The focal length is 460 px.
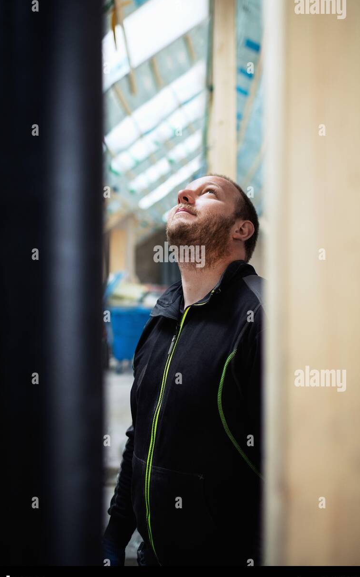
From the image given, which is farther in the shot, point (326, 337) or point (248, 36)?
point (248, 36)

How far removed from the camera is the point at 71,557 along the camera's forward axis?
57cm

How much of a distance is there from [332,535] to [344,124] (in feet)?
1.48

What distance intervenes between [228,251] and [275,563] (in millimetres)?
712

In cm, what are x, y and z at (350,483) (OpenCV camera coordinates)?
(18, 21, 50)

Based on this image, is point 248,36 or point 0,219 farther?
point 248,36

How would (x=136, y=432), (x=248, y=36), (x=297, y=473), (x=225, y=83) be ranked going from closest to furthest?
(x=297, y=473) → (x=136, y=432) → (x=225, y=83) → (x=248, y=36)

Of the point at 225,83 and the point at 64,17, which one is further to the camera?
the point at 225,83

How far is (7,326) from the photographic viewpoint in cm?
57

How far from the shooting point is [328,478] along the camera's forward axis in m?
0.50

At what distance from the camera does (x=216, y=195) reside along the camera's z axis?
1127mm

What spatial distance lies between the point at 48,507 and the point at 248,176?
5259 millimetres

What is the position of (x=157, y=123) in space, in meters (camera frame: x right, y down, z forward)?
(-0.24, -1.72, 4.75)

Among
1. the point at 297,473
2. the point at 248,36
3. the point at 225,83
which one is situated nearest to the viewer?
the point at 297,473

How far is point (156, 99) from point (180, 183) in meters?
3.28

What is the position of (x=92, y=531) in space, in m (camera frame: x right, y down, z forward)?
(-0.11, 0.30, 0.56)

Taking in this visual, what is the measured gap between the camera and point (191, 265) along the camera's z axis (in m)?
1.06

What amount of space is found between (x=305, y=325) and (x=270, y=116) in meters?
0.24

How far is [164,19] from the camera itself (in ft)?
9.96

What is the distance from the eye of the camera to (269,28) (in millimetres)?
508

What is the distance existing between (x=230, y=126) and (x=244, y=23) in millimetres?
1198

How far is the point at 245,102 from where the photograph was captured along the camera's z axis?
3.82 meters

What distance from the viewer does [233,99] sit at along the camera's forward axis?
7.60ft
